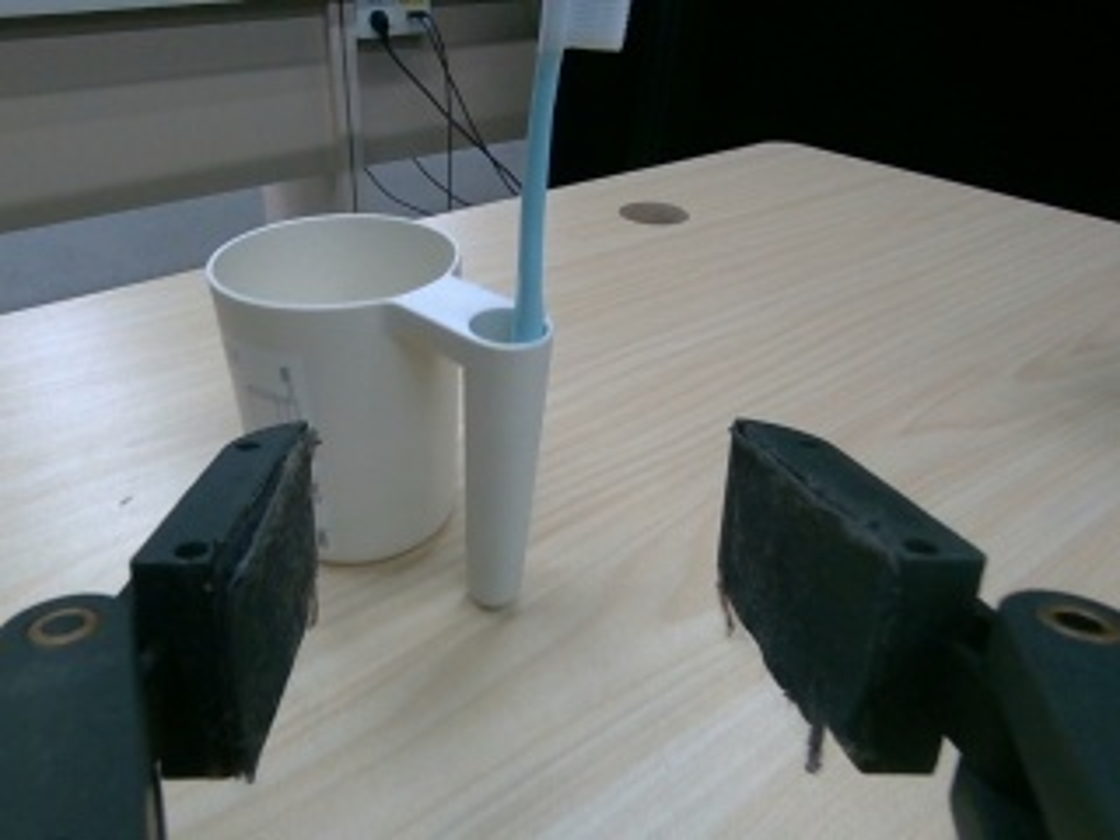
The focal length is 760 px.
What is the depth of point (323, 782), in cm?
19.3
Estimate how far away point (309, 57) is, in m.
1.553
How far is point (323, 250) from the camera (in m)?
0.263
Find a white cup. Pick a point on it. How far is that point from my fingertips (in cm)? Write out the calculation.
Where the fingertips would meet: at (526, 470), depth ≈ 11.4 cm
White cup: at (337, 390), depth ≈ 21.4 cm
Forward = object depth - fingertip depth = 21.4 - 11.4 = 10.0 cm
Right of the fingertips ≈ -4.4 cm
Down from the fingertips ≈ -1.6 cm
Total distance = √(forward² + right² + down²) = √(10.0² + (-4.4)² + (-1.6)²) = 11.0 cm
